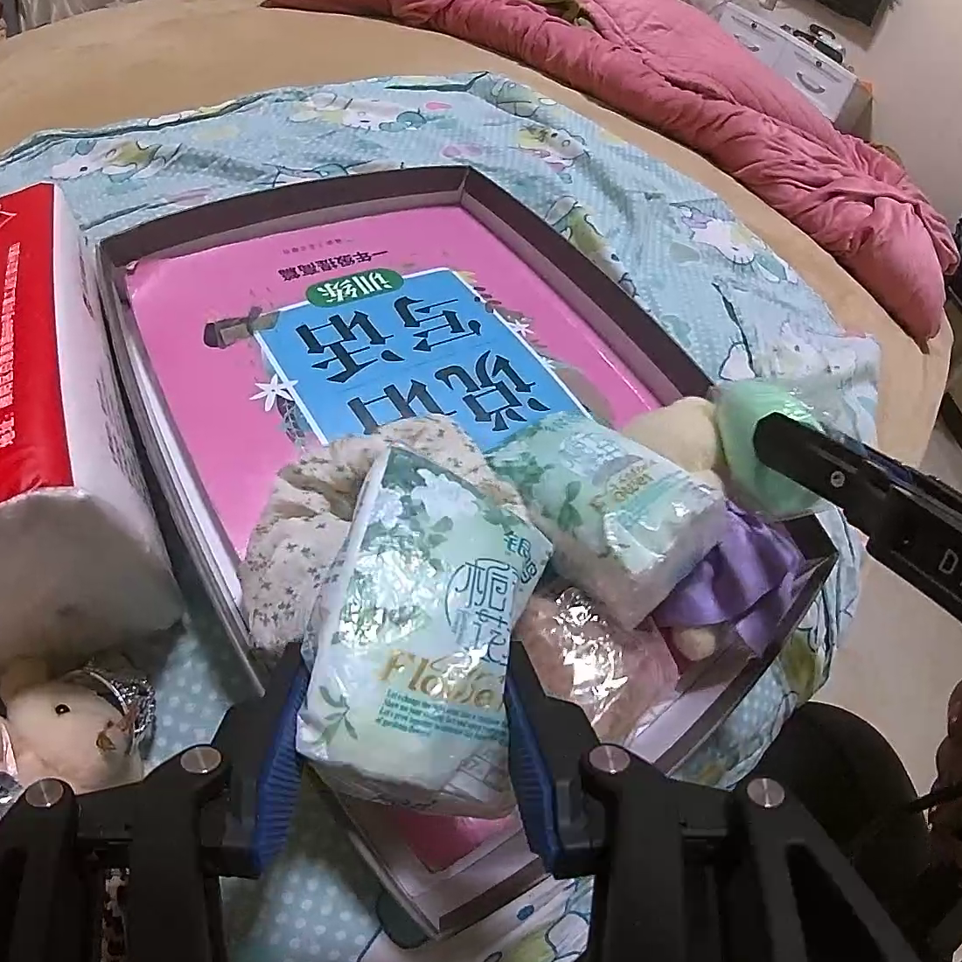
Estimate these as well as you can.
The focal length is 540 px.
Query: will need to grip the floral tissue pack at pixel 429,584, how wide is it
Reply in plain English.
Result: The real-world width of the floral tissue pack at pixel 429,584 is close to 40 millimeters.
